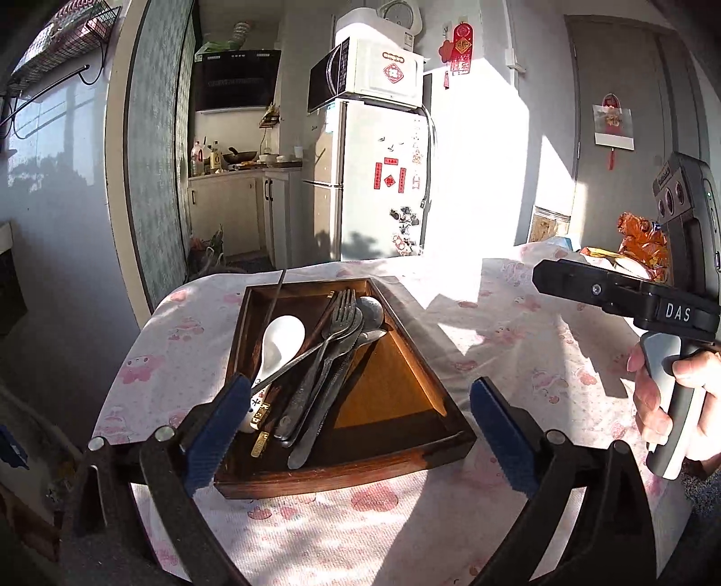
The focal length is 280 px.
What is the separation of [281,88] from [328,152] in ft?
4.924

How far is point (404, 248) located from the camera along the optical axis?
110.0 centimetres

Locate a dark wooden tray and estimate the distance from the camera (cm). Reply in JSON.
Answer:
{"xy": [343, 478], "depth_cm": 14.4}

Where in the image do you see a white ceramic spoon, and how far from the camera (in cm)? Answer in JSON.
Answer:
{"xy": [282, 336], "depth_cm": 26.7}

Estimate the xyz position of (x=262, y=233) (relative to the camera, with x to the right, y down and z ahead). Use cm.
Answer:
(-74.8, -50.8, 205.1)

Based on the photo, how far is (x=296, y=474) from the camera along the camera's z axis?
0.447 ft

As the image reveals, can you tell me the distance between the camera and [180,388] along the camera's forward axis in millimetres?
218

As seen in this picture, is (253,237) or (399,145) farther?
(253,237)

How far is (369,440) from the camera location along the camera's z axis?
0.596ft

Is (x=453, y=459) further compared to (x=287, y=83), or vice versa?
(x=287, y=83)

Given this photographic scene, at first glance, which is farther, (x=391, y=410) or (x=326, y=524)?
(x=391, y=410)

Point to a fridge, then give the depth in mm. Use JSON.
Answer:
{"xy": [383, 180], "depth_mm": 929}

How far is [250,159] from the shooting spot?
6.428 ft

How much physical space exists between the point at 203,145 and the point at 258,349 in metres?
2.144

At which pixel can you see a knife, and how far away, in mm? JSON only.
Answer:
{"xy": [325, 406], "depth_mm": 205}

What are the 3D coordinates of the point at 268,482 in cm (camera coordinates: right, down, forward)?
(-5.3, 10.9, 13.1)

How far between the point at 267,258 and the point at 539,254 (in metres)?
1.922

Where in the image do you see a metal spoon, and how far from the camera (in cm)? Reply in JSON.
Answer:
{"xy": [372, 309], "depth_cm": 32.5}

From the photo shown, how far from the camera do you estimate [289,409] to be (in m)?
0.196

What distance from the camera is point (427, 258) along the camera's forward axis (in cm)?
56.4

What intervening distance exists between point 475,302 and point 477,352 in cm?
13.2

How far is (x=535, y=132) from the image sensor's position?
32.55 inches

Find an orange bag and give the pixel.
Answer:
[642,244]
